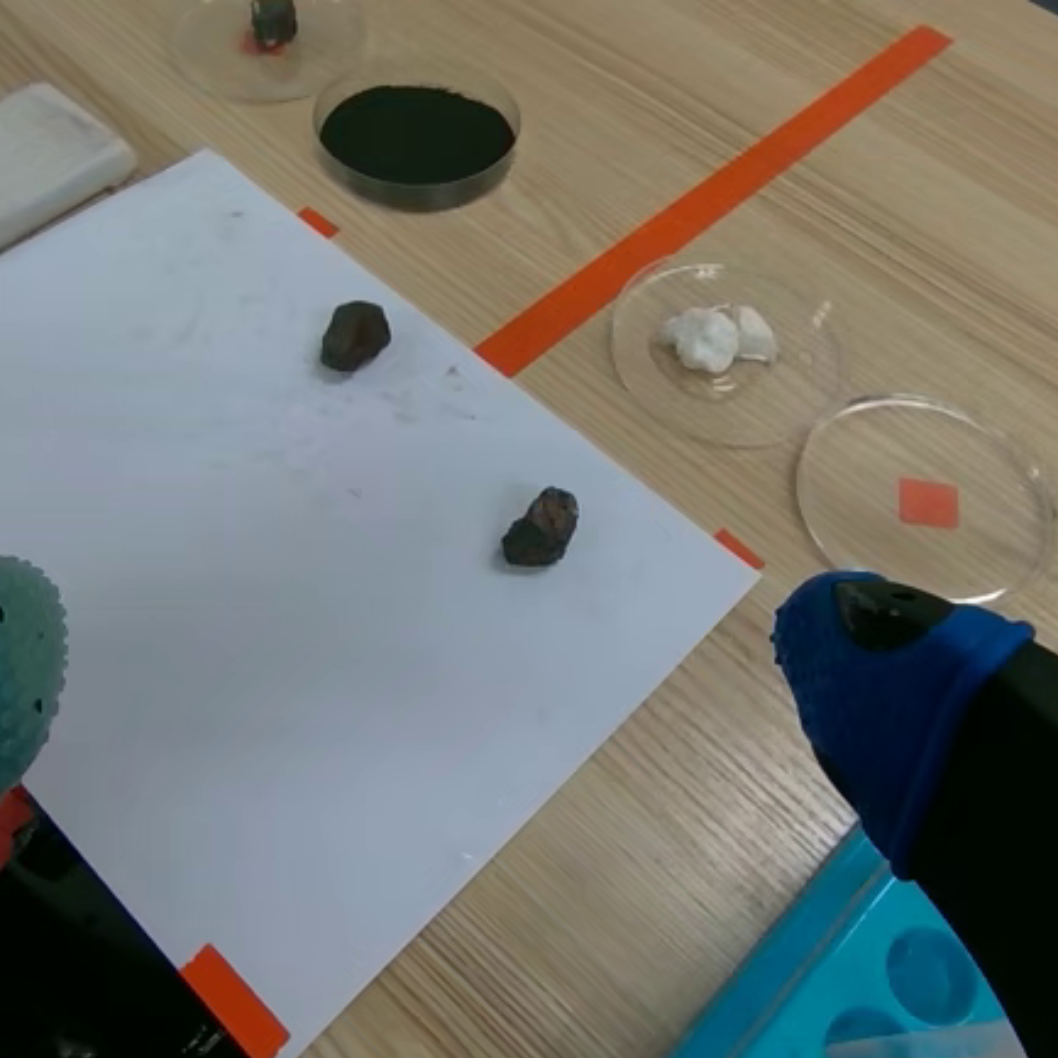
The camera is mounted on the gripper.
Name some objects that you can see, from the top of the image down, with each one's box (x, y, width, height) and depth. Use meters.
1. clear petri dish: [171, 0, 196, 103]; 0.444 m
2. clear petri dish: [313, 59, 207, 154]; 0.417 m
3. clear plastic container: [313, 59, 207, 154]; 0.446 m
4. dark green powder: [320, 86, 196, 100]; 0.419 m
5. clear petri dish: [611, 259, 230, 188]; 0.362 m
6. dark brown rock: [320, 301, 71, 73]; 0.349 m
7. white rock: [728, 305, 51, 59]; 0.365 m
8. white rock: [660, 308, 80, 66]; 0.359 m
9. clear petri dish: [794, 396, 264, 208]; 0.348 m
10. dark brown rock: [501, 486, 78, 81]; 0.310 m

